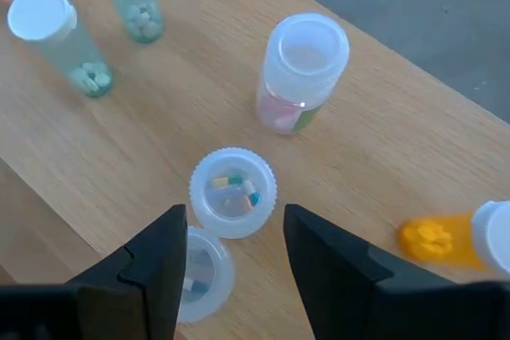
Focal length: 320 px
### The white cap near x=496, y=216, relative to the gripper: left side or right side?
right

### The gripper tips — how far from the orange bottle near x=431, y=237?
0.103 m

